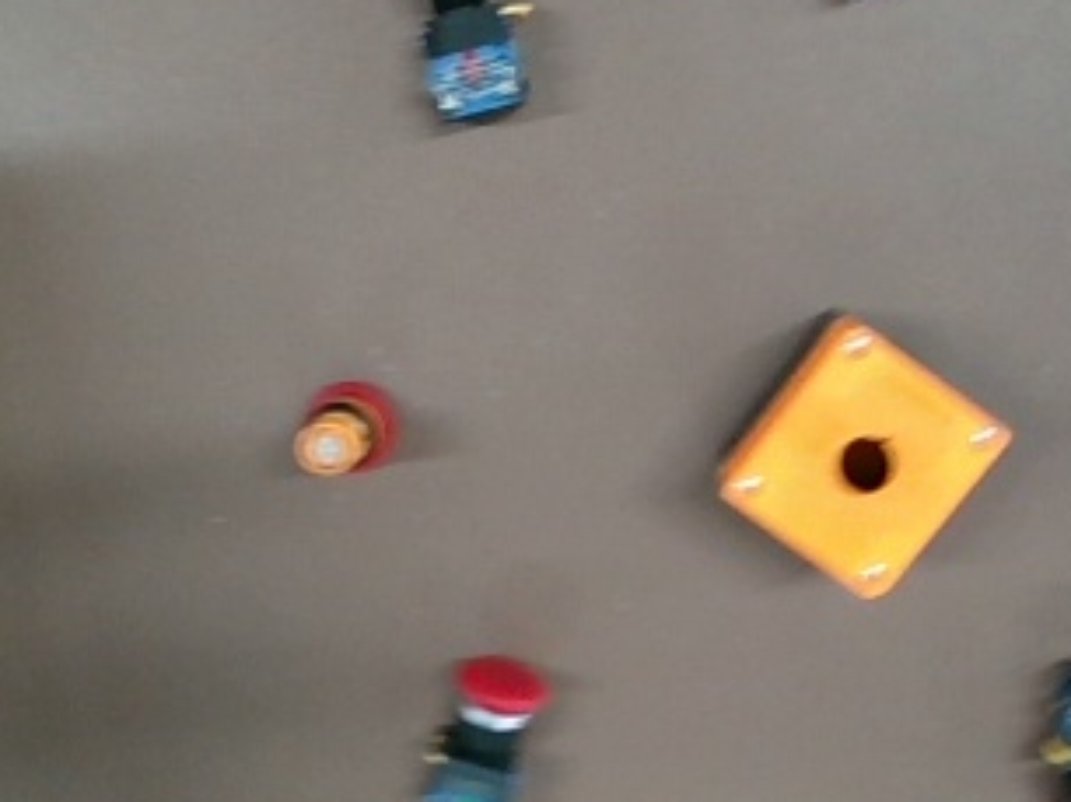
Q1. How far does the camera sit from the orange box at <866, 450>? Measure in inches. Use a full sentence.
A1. From the viewpoint of this photo, the orange box at <866, 450> is 19.8 in away.

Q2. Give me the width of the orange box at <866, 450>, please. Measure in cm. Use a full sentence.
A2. The orange box at <866, 450> measures 7.8 cm across.

